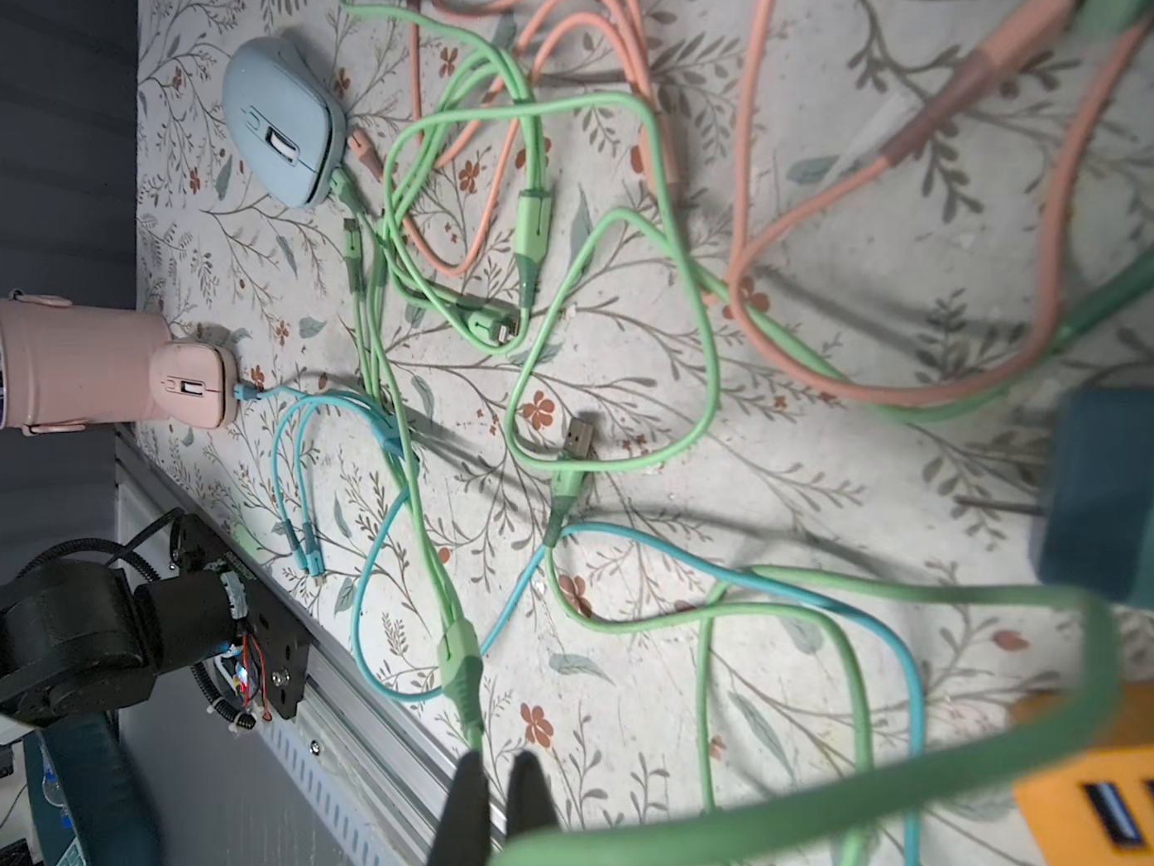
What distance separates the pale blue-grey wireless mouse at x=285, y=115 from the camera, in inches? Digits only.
11.8

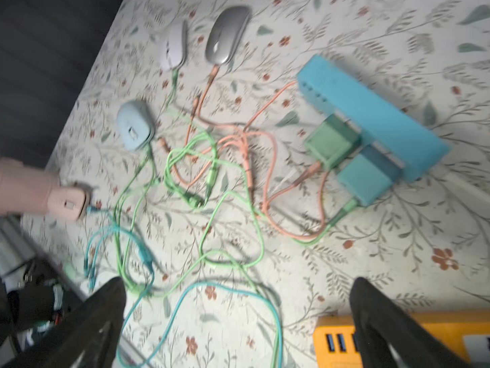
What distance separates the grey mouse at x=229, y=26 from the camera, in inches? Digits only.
14.8

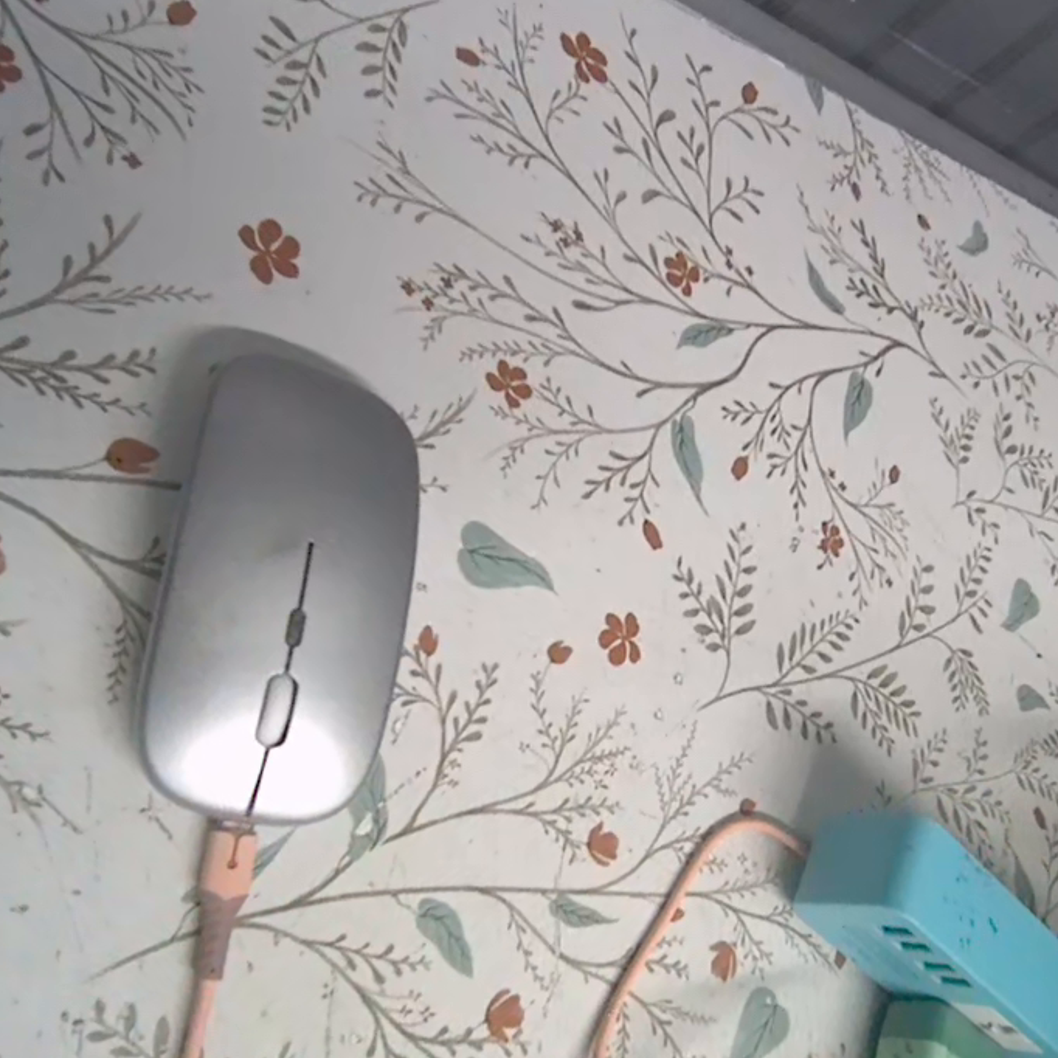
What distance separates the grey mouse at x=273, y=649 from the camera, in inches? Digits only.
9.5

